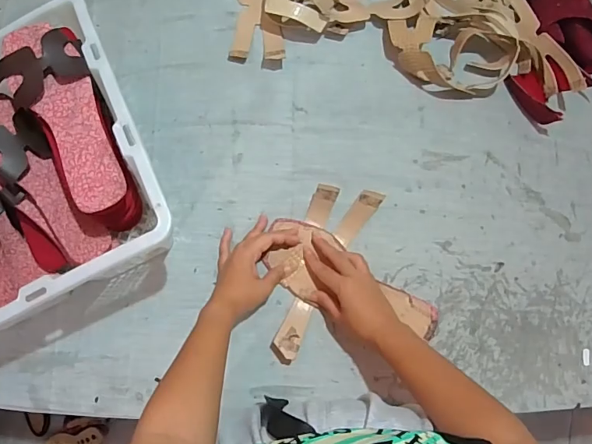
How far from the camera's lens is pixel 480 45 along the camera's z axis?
0.673 meters

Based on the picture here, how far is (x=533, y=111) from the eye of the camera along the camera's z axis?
631 mm

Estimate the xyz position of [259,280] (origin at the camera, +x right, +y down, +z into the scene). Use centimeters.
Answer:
(-4.2, 6.6, 54.1)

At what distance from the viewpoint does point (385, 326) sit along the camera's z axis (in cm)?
49.7

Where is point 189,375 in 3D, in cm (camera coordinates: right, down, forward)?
(-9.3, 13.5, 40.1)

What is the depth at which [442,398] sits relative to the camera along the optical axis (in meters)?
0.410

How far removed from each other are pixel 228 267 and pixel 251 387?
14.9 centimetres

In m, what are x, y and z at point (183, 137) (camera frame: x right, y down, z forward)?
(-0.148, -0.116, 0.623)

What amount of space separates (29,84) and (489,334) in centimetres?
62.9

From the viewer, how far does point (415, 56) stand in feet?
1.997

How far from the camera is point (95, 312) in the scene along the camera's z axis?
0.570 m

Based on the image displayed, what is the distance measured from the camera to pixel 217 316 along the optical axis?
481mm

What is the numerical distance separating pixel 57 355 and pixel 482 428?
1.677ft

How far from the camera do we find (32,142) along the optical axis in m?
0.490

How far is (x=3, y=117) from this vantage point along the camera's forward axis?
471mm

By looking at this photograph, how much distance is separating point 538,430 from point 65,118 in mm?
1561

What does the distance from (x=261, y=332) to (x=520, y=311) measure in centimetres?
35.0

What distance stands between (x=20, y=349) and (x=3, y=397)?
7.8cm
